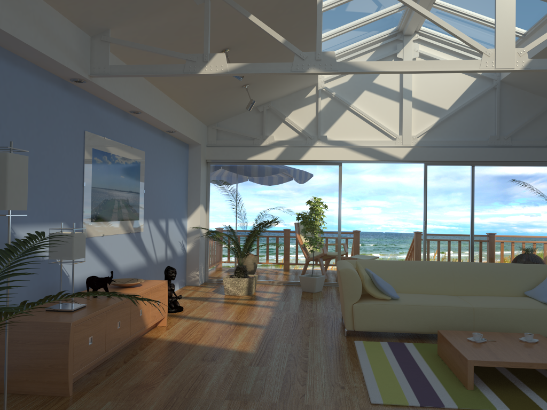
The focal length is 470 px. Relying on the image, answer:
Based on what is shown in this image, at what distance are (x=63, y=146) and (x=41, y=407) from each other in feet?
6.49

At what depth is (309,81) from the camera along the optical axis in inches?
289

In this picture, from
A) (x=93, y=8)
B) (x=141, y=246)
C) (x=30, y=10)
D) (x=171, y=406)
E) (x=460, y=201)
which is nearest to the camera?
(x=171, y=406)

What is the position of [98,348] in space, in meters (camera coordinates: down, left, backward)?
(1.00, 1.22, -3.29)

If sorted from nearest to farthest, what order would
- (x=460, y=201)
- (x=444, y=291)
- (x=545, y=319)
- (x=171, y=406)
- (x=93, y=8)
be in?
(x=171, y=406) < (x=93, y=8) < (x=545, y=319) < (x=444, y=291) < (x=460, y=201)

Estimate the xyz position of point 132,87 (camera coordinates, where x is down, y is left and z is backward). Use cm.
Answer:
(-115, 139, -466)

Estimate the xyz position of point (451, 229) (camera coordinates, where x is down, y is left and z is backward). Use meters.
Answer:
(0.39, -2.77, -7.37)

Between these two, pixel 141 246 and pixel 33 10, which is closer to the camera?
pixel 33 10

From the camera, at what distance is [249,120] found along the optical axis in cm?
773

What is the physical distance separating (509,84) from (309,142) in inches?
126

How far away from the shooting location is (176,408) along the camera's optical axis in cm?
278

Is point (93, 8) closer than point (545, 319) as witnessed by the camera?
Yes

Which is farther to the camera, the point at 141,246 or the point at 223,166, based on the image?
the point at 223,166

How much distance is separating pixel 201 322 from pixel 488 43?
5.72m

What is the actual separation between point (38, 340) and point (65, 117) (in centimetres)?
181

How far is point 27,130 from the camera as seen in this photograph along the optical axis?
3332 millimetres

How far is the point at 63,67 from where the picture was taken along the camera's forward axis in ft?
11.4

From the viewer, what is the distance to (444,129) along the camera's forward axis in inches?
293

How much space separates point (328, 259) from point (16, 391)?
17.3 ft

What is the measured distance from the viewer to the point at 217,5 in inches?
160

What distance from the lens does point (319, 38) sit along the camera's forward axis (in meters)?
3.63

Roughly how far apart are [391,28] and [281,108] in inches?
81.9

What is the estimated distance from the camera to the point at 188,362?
3.64 metres
